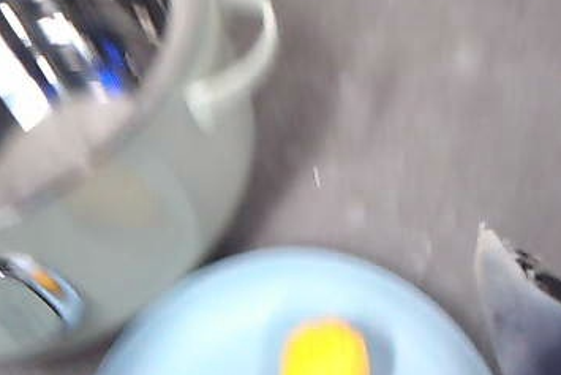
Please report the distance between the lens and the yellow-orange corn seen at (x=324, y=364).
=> 12.4 in
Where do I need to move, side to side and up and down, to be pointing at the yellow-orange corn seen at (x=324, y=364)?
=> right: 1.5 in; down: 5.5 in
